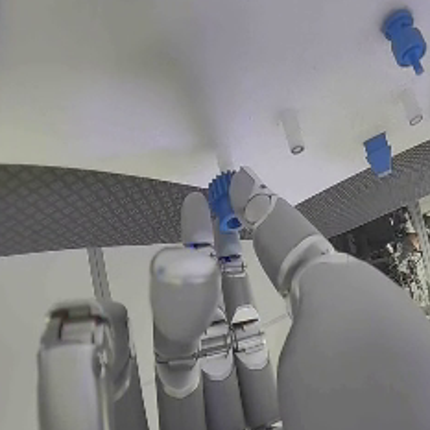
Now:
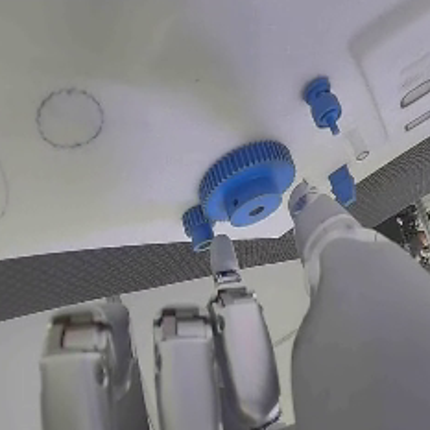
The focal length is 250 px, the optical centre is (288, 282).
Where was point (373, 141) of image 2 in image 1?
[425, 108]
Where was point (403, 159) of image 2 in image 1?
out of view
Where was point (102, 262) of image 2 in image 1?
[95, 197]
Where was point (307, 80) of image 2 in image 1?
[393, 8]
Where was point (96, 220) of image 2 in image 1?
[99, 124]
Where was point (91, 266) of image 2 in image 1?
[81, 200]
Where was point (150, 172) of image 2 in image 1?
[186, 64]
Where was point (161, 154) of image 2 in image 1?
[209, 39]
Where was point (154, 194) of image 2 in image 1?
[181, 102]
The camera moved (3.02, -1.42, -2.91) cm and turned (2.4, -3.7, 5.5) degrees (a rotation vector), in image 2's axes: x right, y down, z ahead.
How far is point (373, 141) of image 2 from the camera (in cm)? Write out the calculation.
In image 1: (425, 108)
Lens distortion: too large to triangulate
Depth ≈ 18.4 cm
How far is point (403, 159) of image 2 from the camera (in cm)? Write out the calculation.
In image 1: out of view, so can't triangulate
Depth ≈ 26.4 cm
